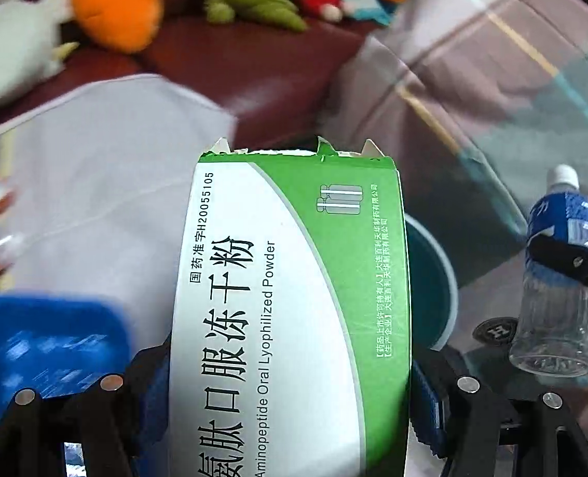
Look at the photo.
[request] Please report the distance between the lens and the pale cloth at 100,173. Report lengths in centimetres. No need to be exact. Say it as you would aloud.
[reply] Twenty-nine centimetres.
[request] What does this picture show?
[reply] A green and white box with Chinese writing is held up close to the camera by a black gripper, with a cloth-draped dark red seat and some colourful items behind it.
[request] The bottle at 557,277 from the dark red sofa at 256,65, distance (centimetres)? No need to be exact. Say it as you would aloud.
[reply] Sixty-four centimetres.
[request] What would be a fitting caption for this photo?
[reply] A gripper holds up a box of aminopeptide oral lyophilized powder.
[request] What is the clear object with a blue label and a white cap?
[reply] It is a plastic bottle.
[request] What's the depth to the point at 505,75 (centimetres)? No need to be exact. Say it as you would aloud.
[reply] Thirty-three centimetres.
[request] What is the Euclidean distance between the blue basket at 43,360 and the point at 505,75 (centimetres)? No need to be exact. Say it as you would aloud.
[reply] Sixty centimetres.
